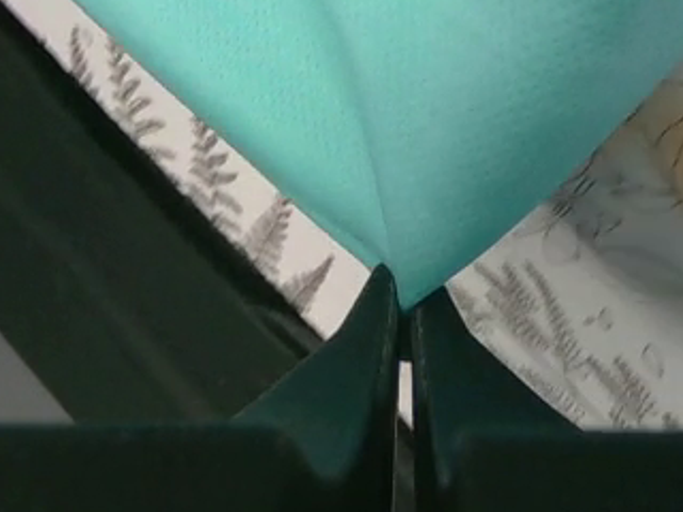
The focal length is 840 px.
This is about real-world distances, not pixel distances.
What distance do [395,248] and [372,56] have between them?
0.030m

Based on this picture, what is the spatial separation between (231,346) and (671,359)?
139 millimetres

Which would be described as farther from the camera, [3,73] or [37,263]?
[37,263]

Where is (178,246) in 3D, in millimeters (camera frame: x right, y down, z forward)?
(-50, -4, 265)

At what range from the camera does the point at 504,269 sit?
0.633ft

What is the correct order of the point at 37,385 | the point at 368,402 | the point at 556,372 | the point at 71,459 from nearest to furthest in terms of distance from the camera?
the point at 71,459, the point at 368,402, the point at 556,372, the point at 37,385

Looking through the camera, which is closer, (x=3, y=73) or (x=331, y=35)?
(x=331, y=35)

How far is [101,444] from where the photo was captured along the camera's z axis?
3.5 cm

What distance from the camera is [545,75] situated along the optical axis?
115 millimetres

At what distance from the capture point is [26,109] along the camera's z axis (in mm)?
291

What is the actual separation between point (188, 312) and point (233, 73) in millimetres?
144

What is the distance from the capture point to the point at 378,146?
12.7 centimetres

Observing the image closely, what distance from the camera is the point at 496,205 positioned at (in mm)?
129

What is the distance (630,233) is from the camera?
170 millimetres

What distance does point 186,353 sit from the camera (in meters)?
0.283

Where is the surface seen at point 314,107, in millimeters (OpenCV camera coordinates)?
(-4, -24, 135)

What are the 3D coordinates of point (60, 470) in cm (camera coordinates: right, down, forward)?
(-1.1, 0.8, 3.4)

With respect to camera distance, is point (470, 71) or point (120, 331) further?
point (120, 331)

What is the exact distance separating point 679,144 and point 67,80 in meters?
0.194

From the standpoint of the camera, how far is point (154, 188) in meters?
0.263

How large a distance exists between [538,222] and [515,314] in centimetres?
2.5

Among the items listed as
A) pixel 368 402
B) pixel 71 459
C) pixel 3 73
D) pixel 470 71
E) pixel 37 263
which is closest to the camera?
pixel 71 459
